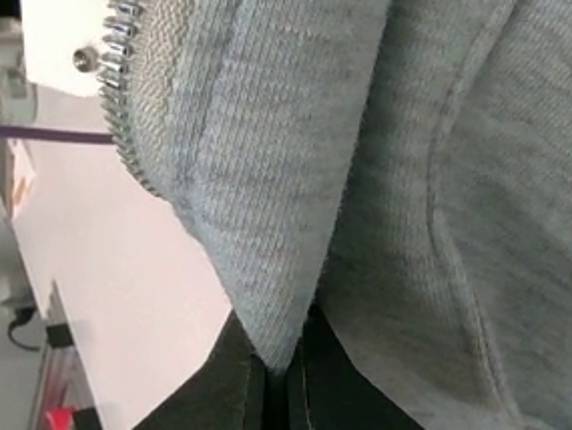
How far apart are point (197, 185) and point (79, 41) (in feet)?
0.298

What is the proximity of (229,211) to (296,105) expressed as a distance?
17 millimetres

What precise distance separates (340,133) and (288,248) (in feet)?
0.059

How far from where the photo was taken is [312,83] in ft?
0.359

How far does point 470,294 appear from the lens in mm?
134

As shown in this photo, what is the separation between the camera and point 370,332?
140 millimetres

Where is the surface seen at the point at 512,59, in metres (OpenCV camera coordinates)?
(0.037, -0.025, 0.128)

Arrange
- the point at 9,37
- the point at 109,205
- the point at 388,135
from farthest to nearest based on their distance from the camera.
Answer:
the point at 9,37 > the point at 109,205 > the point at 388,135

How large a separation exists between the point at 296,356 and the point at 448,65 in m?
0.052

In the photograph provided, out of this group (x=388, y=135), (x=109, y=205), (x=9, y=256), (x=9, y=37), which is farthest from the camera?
(x=9, y=256)

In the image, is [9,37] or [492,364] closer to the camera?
[492,364]

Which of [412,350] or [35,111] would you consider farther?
[35,111]

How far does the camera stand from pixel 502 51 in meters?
0.127

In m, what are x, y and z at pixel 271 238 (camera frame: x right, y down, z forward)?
(-0.002, 0.003, 0.112)

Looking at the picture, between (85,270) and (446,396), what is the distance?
2.323 ft

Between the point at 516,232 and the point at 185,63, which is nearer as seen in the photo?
the point at 185,63

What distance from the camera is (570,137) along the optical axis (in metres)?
0.132

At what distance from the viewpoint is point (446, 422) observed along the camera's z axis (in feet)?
0.468

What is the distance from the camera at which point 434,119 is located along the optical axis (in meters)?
0.127

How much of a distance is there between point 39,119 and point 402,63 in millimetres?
844

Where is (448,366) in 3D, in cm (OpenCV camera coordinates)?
(2.9, 2.7, 13.9)

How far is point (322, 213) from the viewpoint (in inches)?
4.52

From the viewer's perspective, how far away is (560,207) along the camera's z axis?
0.136 m
